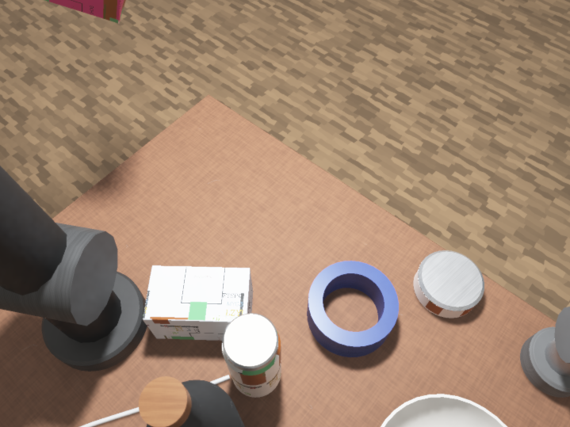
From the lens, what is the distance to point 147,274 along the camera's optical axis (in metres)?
0.675

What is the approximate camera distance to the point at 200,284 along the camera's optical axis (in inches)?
23.06

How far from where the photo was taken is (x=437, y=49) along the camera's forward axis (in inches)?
78.96

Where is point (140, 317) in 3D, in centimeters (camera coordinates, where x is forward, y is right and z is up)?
(61.0, -18.0, -12.9)

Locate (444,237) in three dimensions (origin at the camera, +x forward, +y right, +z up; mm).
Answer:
(1555, 504, -75)

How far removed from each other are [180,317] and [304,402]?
0.181 meters

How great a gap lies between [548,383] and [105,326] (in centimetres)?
52.2

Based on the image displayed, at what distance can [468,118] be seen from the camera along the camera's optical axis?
181.3cm

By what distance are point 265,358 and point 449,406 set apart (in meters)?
0.228

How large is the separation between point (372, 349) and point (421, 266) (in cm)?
12.8

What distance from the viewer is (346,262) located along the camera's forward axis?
0.632m

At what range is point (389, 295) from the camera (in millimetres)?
609

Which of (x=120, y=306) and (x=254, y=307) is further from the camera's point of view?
(x=254, y=307)

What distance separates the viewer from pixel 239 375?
0.502 metres

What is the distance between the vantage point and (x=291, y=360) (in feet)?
2.018

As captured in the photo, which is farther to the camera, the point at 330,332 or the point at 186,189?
the point at 186,189

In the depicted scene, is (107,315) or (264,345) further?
(107,315)

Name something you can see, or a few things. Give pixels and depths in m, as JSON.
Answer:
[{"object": "jar", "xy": [253, 354], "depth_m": 0.481}, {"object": "box", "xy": [196, 301], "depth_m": 0.575}, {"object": "bottle", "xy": [189, 414], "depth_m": 0.316}]
